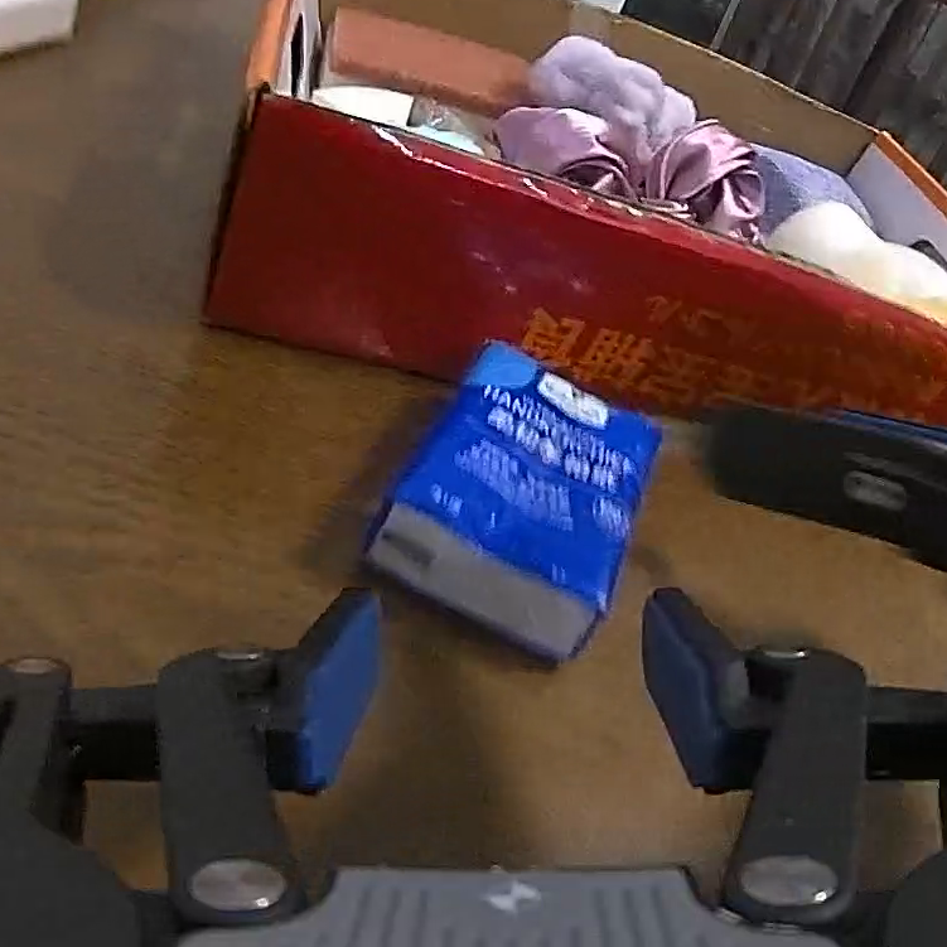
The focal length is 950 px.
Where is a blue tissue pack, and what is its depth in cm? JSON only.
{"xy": [510, 513], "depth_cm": 20.2}
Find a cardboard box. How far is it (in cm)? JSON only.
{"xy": [363, 240], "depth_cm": 23.5}
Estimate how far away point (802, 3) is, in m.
1.204
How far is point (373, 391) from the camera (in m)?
0.257
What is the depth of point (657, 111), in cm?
36.9
